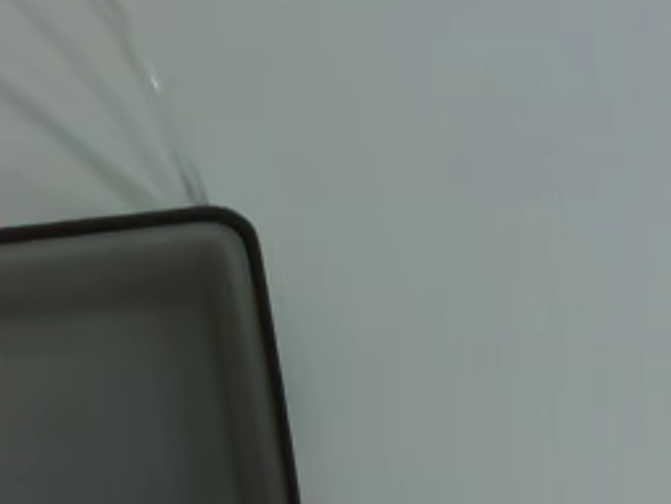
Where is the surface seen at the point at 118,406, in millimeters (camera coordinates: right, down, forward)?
(-34, 24, 250)

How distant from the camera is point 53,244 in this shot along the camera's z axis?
262mm

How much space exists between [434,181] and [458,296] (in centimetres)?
2.3

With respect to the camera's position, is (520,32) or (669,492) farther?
(520,32)

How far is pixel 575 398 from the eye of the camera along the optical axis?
0.262 metres

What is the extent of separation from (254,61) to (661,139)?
7.4 cm

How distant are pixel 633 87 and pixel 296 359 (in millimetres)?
85

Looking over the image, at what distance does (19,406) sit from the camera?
0.814 ft

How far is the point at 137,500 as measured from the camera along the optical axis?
0.796 feet

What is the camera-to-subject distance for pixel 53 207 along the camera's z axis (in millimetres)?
269

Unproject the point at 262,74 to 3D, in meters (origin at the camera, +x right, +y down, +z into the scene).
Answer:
(-0.013, -0.032, 0.288)

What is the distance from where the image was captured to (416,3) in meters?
0.302

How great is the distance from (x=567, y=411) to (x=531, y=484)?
0.049 feet

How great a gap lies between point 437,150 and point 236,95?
0.037 m

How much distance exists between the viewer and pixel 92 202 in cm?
27.0

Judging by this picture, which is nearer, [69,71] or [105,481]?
[105,481]

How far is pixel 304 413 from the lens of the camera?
255 millimetres

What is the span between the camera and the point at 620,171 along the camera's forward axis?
11.29 inches

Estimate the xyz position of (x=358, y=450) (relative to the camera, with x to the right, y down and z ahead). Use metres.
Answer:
(0.004, 0.032, 0.252)

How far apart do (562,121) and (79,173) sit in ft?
0.287
